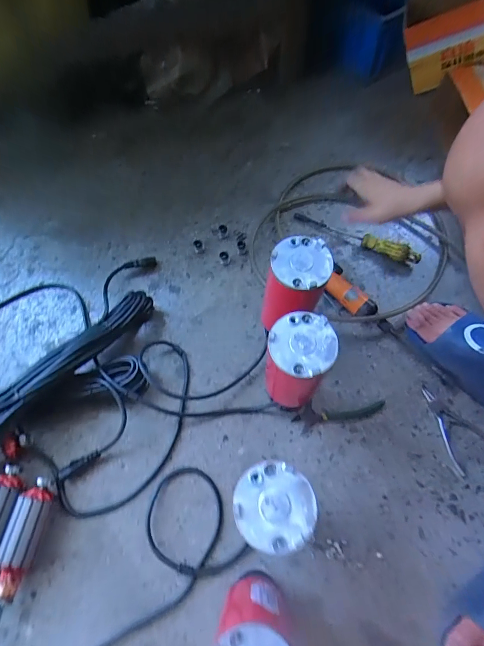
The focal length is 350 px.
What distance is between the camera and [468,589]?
48.3 cm

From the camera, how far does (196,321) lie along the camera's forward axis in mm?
668

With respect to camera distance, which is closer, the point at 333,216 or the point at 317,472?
the point at 317,472

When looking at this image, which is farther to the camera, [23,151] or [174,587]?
[23,151]

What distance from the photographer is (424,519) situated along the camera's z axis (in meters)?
0.525

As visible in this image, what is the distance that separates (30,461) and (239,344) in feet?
1.263

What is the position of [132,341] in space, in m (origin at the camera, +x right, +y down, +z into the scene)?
(-0.209, 0.035, 0.679)

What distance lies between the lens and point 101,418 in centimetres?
59.5

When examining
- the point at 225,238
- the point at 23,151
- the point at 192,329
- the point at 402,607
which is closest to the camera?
the point at 402,607

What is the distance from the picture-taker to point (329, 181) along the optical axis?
0.818 m

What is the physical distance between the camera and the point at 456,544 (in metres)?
0.513

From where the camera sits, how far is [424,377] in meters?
0.609

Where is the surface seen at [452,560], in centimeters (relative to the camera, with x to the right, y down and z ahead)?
(29.9, 33.8, 50.5)

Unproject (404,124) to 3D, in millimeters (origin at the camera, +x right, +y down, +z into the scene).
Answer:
(436, -532, 950)

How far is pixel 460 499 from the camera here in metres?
0.536

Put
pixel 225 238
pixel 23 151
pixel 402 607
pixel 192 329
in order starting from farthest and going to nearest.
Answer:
pixel 23 151 > pixel 225 238 > pixel 192 329 > pixel 402 607

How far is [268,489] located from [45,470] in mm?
420

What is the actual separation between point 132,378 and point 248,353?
0.671ft

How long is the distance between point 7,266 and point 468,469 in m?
0.944

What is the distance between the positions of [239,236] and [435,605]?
2.253 ft

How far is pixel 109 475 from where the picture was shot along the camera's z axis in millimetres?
563

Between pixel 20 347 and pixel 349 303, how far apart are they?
623 mm

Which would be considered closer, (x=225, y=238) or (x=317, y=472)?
(x=317, y=472)
